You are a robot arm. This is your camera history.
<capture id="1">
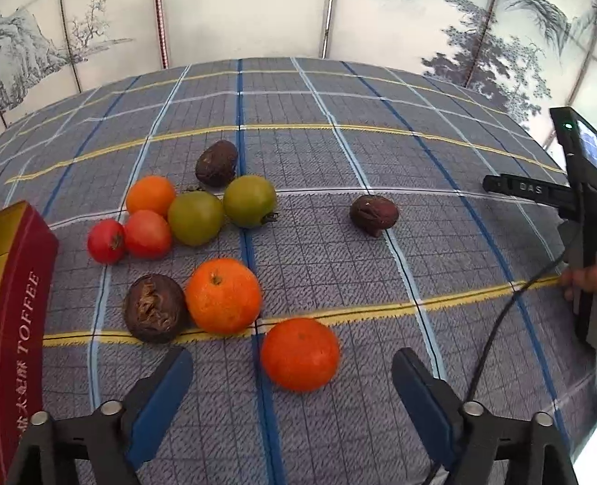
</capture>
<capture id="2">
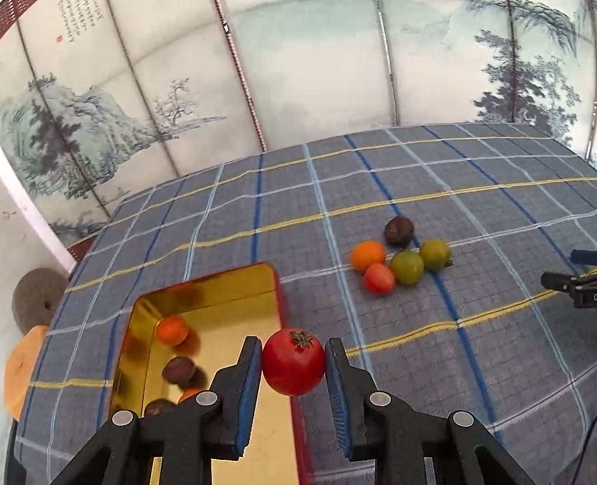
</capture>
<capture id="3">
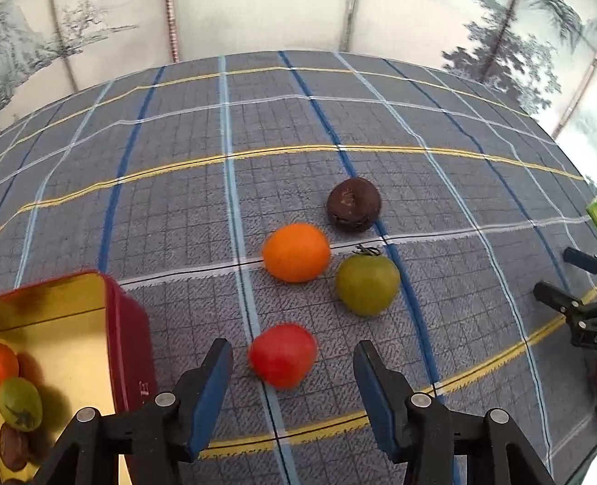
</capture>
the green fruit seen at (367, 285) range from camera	0.148 meters.
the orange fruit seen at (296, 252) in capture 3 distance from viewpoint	0.155 meters.
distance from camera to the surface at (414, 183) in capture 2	0.431 meters.
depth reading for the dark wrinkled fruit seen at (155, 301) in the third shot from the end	0.128 meters.
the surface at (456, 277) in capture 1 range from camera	0.183 meters.
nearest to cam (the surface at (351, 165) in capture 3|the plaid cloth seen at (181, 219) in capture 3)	The plaid cloth seen at (181, 219) in capture 3.
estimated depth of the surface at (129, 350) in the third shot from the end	0.130 meters.
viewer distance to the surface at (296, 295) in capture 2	0.309 meters.
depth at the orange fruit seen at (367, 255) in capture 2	0.295 meters.
